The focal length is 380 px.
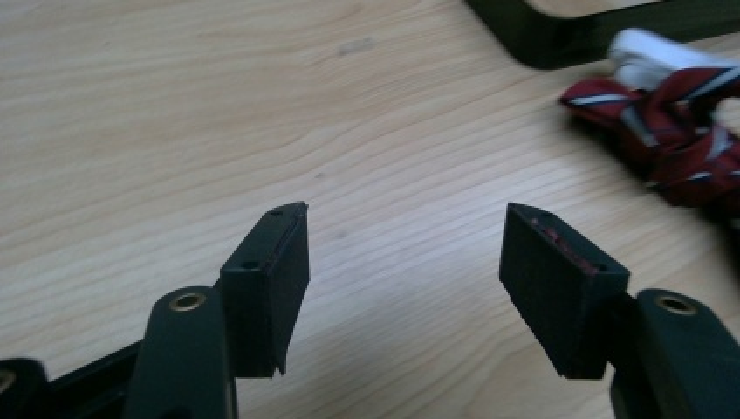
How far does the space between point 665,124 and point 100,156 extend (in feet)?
0.800

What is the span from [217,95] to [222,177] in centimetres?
5.3

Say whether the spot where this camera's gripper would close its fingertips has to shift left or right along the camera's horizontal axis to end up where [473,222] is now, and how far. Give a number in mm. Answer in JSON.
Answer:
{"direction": "right", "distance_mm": 33}

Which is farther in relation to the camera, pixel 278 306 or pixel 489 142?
pixel 489 142

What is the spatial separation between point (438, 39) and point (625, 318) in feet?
0.640

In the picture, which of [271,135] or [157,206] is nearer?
[157,206]

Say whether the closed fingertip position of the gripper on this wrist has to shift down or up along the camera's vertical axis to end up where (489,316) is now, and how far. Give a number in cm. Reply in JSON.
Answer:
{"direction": "down", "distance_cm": 3.0}

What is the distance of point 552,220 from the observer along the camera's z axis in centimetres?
8.7

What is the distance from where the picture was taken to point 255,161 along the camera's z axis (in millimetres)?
167

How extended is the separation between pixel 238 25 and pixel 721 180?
9.73 inches

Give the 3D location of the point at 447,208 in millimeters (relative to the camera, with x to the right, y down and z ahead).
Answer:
(32, -1, 158)

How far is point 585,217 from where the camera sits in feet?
0.518

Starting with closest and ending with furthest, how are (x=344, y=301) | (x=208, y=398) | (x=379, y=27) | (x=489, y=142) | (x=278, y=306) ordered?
(x=208, y=398) → (x=278, y=306) → (x=344, y=301) → (x=489, y=142) → (x=379, y=27)

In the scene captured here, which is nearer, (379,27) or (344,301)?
(344,301)

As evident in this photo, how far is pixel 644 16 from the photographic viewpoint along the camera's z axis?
19.6 cm

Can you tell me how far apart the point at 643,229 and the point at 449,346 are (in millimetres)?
98

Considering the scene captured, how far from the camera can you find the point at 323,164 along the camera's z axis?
16.7cm

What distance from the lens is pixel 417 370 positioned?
12.3 cm

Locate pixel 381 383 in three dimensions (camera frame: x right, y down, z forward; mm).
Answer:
(4, 55, 121)

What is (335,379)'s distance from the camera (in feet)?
0.397

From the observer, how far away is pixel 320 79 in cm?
19.8

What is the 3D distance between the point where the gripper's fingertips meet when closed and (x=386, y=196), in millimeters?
48

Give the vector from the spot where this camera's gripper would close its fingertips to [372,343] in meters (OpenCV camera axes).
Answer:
(-0.009, 0.037, 0.014)

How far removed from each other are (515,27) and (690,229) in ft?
0.422

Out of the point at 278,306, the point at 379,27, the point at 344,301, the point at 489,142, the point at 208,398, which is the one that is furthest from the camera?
the point at 379,27

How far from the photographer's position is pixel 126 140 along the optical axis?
0.559 feet

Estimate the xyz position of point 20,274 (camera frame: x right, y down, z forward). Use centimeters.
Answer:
(-12.6, 2.3, 13.5)
